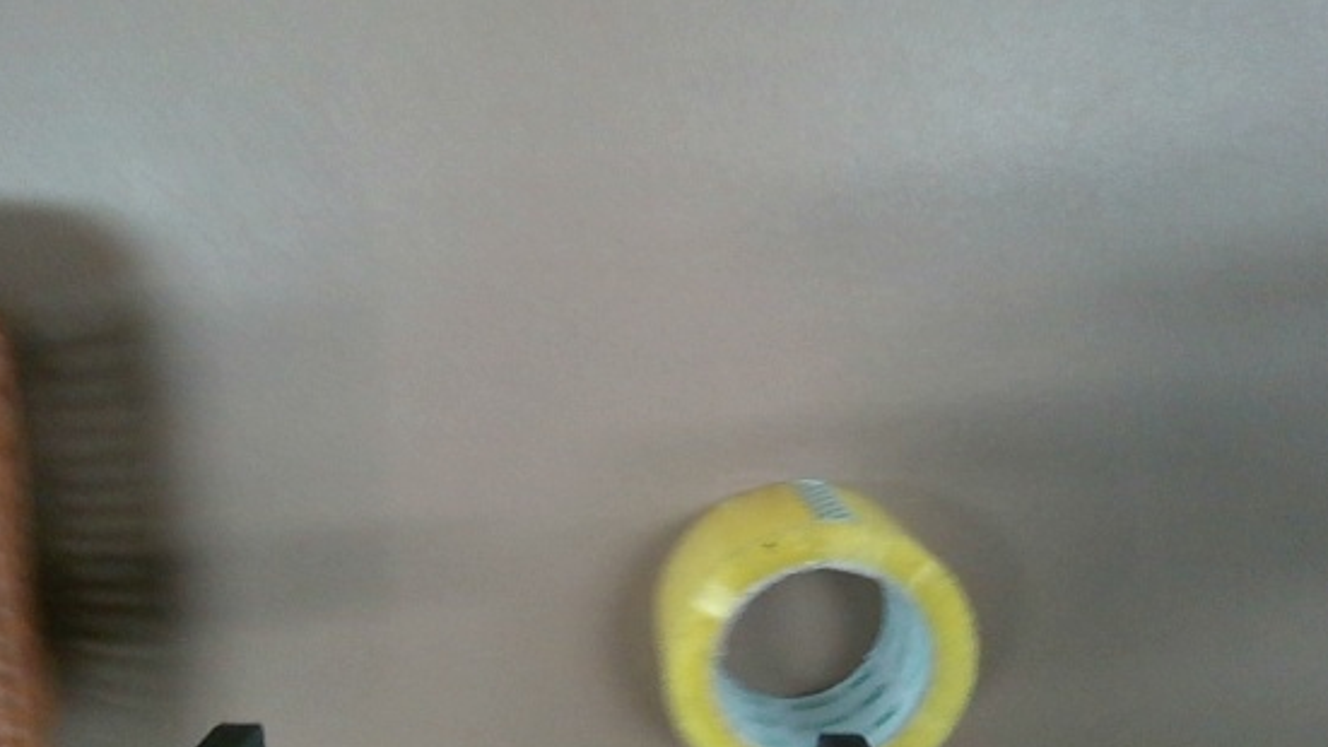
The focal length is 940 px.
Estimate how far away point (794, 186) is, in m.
0.340
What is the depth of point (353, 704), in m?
0.380
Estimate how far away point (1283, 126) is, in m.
0.338
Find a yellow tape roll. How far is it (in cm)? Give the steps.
Location: (772, 533)
Endpoints: (664, 674), (966, 599)
Apparent size = √((966 − 664)² + (674 − 599)²) = 311 px
Actual size ≈ 10.8 cm
Distance from the camera = focal length × actual size / apparent size = 940 × 10.8 / 311 = 32.6 cm
